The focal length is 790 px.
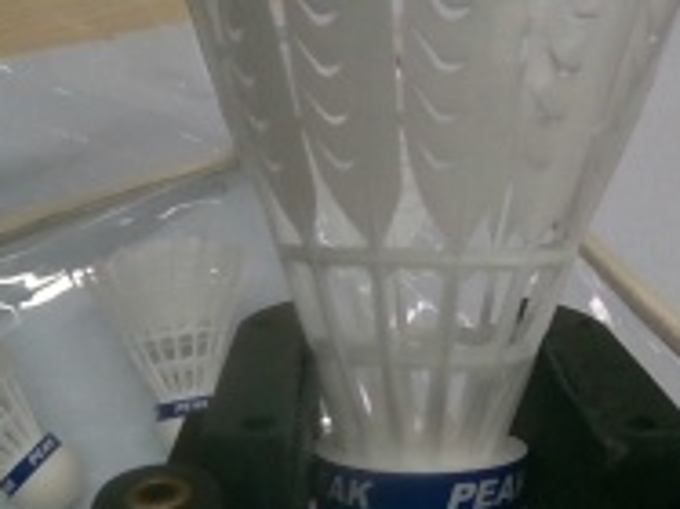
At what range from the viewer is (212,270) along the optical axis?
11.96 inches

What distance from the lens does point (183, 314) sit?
0.295 meters

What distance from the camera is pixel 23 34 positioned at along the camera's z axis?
0.387 meters

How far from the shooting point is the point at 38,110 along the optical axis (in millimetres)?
368

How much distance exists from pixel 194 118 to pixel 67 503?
190 millimetres

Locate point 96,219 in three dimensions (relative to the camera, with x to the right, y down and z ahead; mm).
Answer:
(-106, -15, 346)

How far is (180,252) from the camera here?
0.988 ft

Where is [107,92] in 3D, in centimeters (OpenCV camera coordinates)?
(-11.0, -7.6, 38.1)

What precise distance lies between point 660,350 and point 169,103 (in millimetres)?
267

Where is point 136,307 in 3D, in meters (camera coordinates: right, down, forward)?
(-0.076, 0.020, 0.296)

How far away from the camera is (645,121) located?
456mm

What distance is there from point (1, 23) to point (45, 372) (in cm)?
18.1

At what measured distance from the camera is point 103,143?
14.45 inches

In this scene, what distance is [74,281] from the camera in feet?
1.089

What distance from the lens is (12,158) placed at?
1.159 ft

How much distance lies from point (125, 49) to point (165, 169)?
74 millimetres
